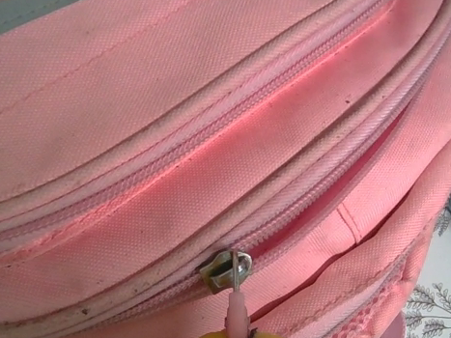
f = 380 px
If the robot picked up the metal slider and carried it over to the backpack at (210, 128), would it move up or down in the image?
Up.
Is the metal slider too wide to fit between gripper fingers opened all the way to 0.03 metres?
No.
